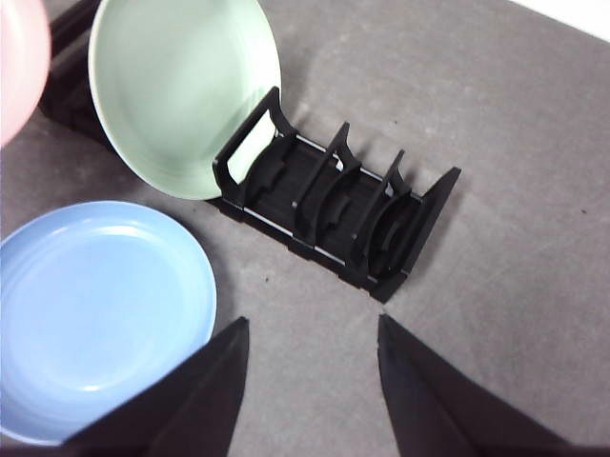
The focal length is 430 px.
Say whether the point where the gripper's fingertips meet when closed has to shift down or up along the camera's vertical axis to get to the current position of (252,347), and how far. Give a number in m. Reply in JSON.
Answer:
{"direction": "down", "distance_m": 0.075}

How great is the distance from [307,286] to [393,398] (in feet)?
0.984

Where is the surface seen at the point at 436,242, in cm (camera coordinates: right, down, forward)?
(12.5, 1.5, 43.5)

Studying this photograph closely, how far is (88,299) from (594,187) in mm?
532

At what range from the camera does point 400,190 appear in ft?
1.398

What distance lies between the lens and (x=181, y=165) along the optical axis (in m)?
0.388

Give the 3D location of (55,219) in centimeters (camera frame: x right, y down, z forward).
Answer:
(-23.0, -0.7, 38.7)

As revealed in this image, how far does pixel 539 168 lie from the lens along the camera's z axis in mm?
487

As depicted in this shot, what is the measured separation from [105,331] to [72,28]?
10.99 inches

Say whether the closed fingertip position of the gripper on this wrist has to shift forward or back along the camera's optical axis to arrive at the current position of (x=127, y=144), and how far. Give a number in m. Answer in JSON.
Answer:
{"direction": "forward", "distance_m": 0.208}

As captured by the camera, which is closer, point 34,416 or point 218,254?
point 34,416

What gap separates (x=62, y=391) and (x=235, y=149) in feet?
0.789

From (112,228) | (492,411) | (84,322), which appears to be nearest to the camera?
(492,411)

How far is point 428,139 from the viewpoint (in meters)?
0.490

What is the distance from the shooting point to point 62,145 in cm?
44.2

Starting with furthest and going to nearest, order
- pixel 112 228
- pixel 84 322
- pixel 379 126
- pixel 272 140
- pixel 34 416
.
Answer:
pixel 379 126, pixel 272 140, pixel 112 228, pixel 84 322, pixel 34 416

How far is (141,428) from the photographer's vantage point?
7.1 cm

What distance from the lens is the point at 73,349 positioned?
0.356m

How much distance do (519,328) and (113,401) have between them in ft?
1.178

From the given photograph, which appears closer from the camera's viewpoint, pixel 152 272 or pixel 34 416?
pixel 34 416

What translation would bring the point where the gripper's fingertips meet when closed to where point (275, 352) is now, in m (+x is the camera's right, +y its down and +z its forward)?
(-0.033, 0.080, 0.251)

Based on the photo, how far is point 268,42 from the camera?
42.2 cm

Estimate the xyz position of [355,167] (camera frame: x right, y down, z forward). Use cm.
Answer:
(4.3, -6.1, 43.4)

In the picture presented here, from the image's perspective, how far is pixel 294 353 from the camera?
37.5 centimetres

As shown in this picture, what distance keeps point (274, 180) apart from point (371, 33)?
26.0 centimetres

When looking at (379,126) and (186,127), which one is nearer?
(186,127)

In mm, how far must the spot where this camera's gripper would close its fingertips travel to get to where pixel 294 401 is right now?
263
